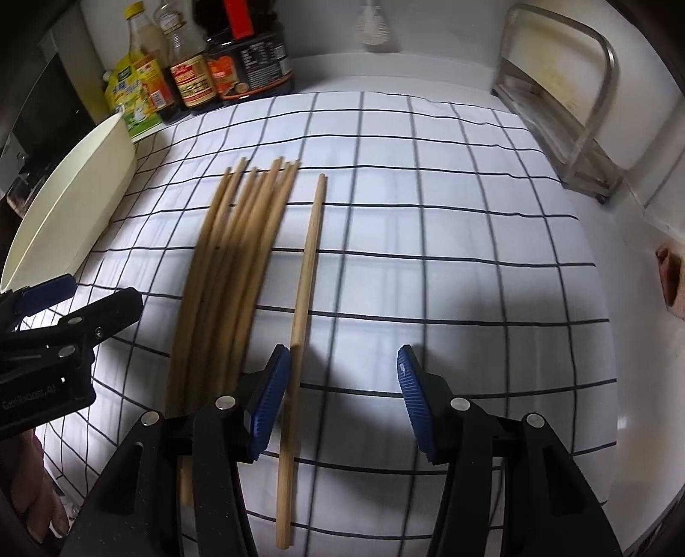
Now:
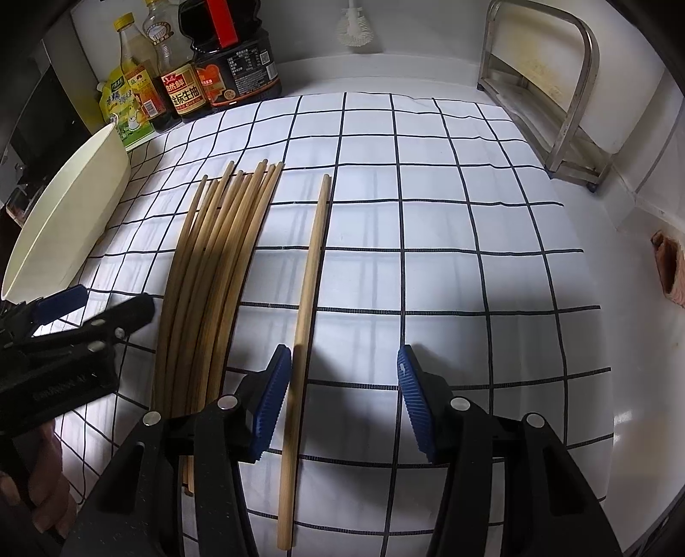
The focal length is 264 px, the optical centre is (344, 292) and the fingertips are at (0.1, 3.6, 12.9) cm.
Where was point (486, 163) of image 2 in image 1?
[504, 172]
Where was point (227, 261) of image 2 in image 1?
[243, 262]
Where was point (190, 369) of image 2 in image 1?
[203, 373]
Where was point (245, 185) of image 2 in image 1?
[259, 183]
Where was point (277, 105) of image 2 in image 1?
[292, 101]
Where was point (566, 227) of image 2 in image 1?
[580, 241]
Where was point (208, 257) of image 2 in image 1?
[223, 256]
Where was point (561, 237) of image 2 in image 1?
[575, 250]
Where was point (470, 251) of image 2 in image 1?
[489, 261]
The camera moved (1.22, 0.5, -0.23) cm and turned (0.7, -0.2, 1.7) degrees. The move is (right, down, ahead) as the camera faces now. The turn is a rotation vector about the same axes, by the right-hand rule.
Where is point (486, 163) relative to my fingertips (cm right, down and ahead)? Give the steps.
Match in image 1: (504, 172)
Lens distortion: too large to triangulate
Estimated depth ≈ 16.6 cm
Right of the camera ≈ 11.1 cm
Down from the camera ≈ -10.1 cm
Offset = (right, down, depth) - fingertips = (11.1, -10.1, 16.6) - (0.1, 3.6, 12.9) = (11.0, -13.7, 3.7) cm
Between the fingers? no
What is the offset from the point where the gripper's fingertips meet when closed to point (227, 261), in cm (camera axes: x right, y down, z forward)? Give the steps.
Match in image 1: (243, 262)
Lens distortion: too large to triangulate
Estimated depth ≈ 15.8 cm
Right of the camera ≈ -7.5 cm
Down from the camera ≈ -2.0 cm
Offset = (right, down, depth) - fingertips = (-7.5, -2.0, 15.8) - (0.1, 3.6, 12.9) = (-7.6, -5.6, 2.9) cm
Between the fingers? no
